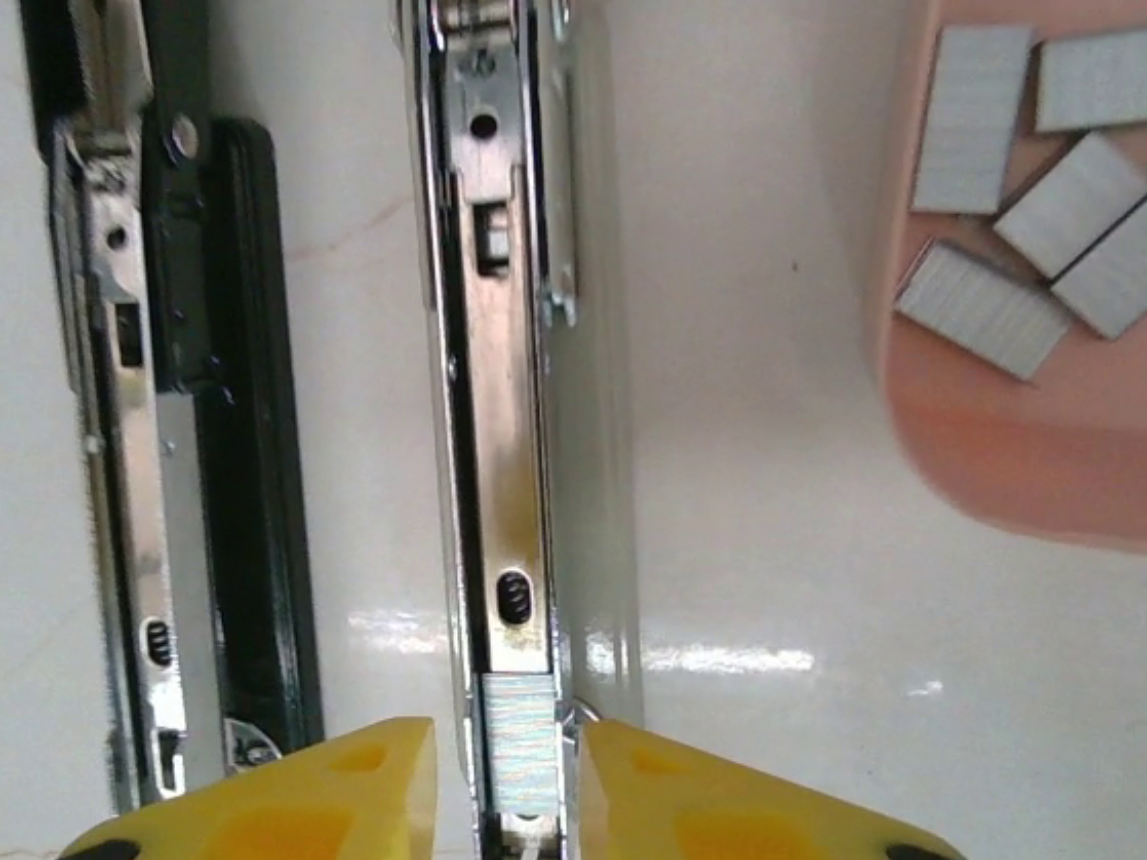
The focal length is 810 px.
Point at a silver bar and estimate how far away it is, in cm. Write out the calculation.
Position in the image: (1096, 79)
Edge pixels: (1093, 35), (1100, 125)
Span in the image = sqrt((1100 - 1093)^2 + (125 - 35)^2) = 90 px
Physical span: about 1.2 cm
Depth = focal length * physical span / span in the image = 810 * 1.2 / 90 = 10.8 cm
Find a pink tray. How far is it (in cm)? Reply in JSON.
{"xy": [1055, 456], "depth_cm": 12.7}
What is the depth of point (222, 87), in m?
0.148
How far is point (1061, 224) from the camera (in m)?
0.118
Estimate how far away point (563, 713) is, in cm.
13.2
